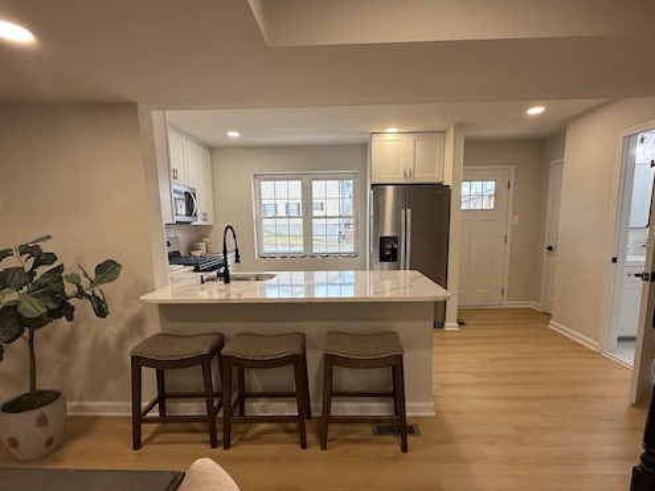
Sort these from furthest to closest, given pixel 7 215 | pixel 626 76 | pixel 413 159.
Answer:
pixel 413 159, pixel 7 215, pixel 626 76

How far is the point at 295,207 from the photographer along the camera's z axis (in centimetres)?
527

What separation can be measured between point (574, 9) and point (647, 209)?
10.7 feet

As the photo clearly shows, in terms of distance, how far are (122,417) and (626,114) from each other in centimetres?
476

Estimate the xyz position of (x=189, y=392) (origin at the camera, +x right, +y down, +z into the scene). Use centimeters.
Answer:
(-93, 101, 239)

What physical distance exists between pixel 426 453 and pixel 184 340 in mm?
1569

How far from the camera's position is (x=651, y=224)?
7.48 ft

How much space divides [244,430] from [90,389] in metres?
1.15

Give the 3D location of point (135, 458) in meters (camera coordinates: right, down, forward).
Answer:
(-1.09, 1.23, 1.98)

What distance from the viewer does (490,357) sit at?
3.27 m

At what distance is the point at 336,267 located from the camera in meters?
5.20

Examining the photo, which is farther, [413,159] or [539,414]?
[413,159]

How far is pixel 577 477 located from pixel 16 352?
345cm

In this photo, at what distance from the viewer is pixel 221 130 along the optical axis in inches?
166

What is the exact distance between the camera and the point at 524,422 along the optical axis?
221 cm

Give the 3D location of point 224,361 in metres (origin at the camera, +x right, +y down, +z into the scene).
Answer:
(-0.58, 0.67, 2.00)

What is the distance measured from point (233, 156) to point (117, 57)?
351 cm

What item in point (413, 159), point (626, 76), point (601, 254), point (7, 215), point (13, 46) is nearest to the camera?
point (13, 46)

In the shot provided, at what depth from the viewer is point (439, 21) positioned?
1.54m

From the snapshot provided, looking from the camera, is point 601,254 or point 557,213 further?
point 557,213

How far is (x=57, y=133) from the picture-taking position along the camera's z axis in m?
2.34

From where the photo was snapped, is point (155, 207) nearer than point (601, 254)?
Yes

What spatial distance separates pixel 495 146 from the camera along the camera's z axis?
16.3 ft
